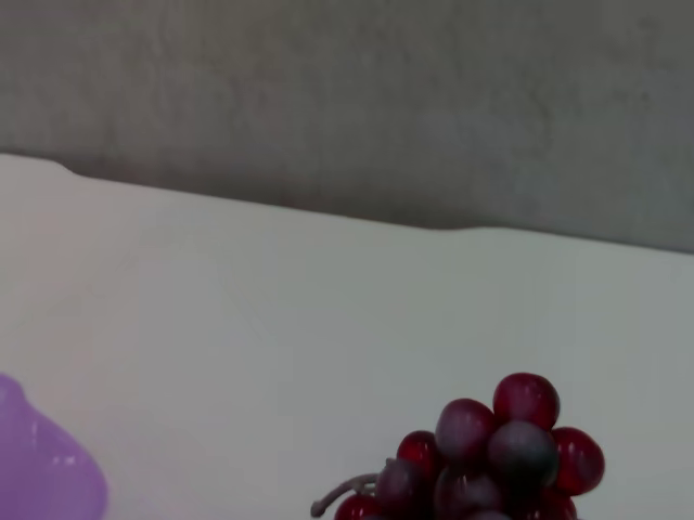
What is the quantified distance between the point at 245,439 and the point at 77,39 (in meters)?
0.420

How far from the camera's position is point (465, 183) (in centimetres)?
51.8

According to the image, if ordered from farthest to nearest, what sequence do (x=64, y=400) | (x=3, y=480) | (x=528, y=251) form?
1. (x=528, y=251)
2. (x=64, y=400)
3. (x=3, y=480)

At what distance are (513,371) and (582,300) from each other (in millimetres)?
98

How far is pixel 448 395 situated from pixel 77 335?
8.13 inches

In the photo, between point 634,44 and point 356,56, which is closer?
point 634,44

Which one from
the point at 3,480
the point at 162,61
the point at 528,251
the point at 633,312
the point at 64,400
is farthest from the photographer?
the point at 162,61

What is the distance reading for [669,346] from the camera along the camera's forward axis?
388 millimetres

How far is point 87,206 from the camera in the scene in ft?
1.714

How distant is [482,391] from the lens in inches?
13.49

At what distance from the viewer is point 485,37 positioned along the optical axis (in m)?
0.465

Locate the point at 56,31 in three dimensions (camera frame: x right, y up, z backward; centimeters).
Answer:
(-25.5, 19.7, -56.8)

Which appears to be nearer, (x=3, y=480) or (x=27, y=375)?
(x=3, y=480)

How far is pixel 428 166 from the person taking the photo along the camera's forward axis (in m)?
0.521

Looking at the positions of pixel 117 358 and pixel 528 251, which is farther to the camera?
pixel 528 251

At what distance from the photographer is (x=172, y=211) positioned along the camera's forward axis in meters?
0.518

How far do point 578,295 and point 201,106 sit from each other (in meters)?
0.339

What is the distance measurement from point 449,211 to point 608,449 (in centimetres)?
26.0

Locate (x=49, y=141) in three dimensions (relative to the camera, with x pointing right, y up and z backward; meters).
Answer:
(-0.285, 0.112, -0.620)

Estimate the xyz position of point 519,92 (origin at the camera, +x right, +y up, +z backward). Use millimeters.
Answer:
(119, 122, -475)

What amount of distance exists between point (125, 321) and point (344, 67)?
254 millimetres

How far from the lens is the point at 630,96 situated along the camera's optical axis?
1.488 feet

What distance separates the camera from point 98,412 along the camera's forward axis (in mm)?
315
